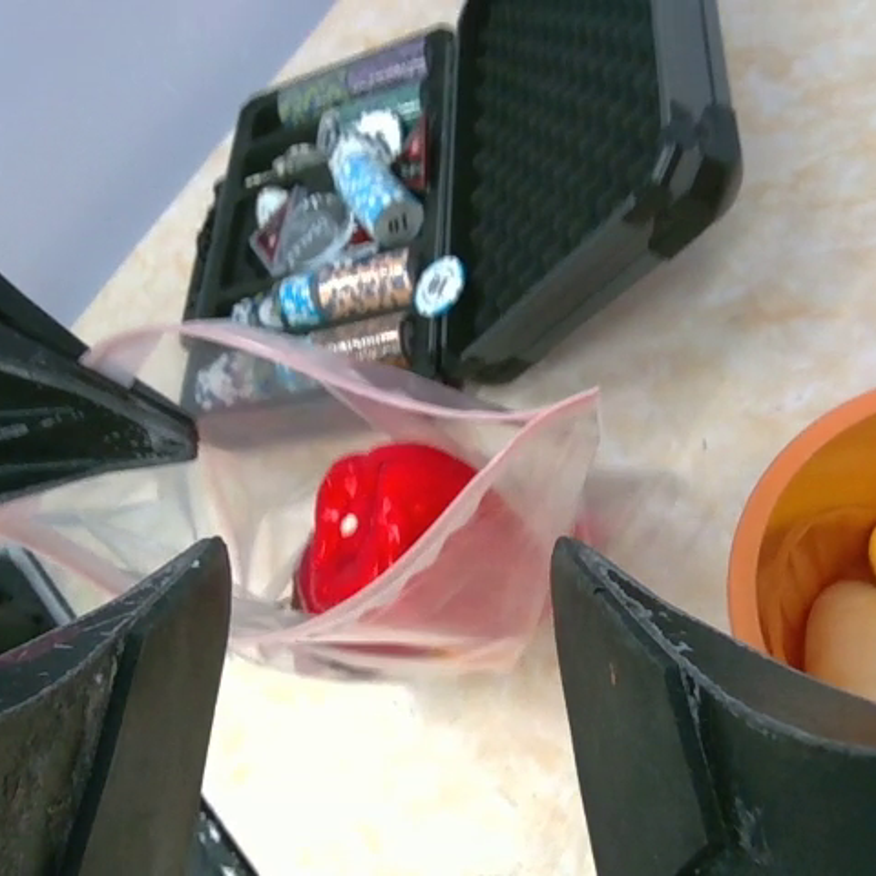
[request] Check whether the red toy pepper located at [387, 491] sits less than 6 cm away from the jaw tips.
a: Yes
b: No
[reply] b
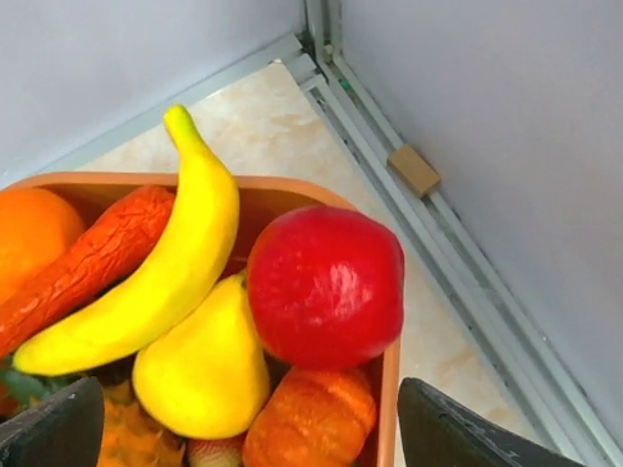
[request] Check whether the banana located at [161, 293] sits less than 6 cm away from the jaw tips.
a: Yes
b: No
[reply] b
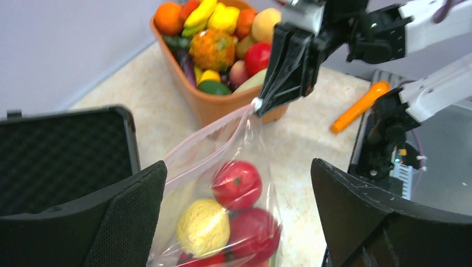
[request] Check whether the red apple located at [236, 197] sits less than 40 cm away from the jaw tips.
a: No
b: Yes
[reply] b
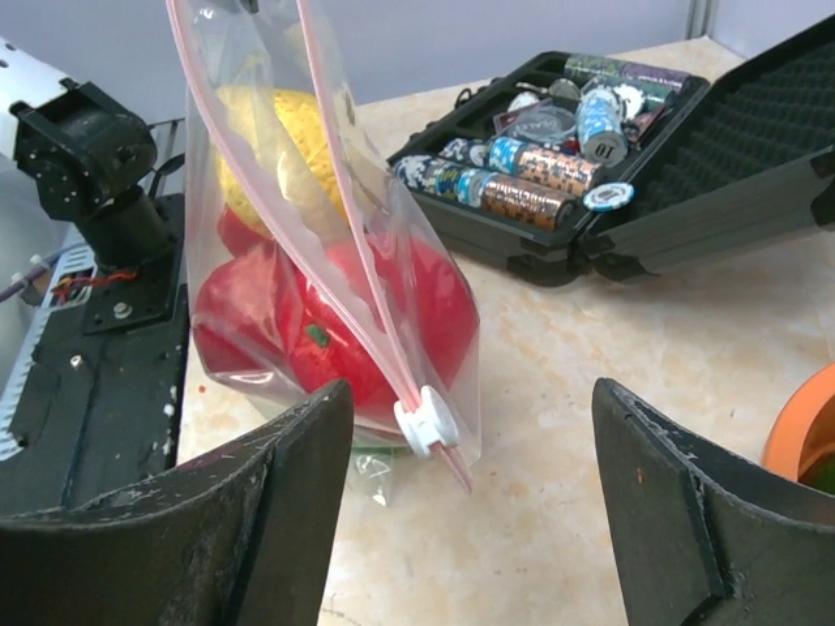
[request] Check whether the bag located at [316, 329] sits less than 5.7 cm away from the jaw tips.
a: No
b: Yes
[reply] a
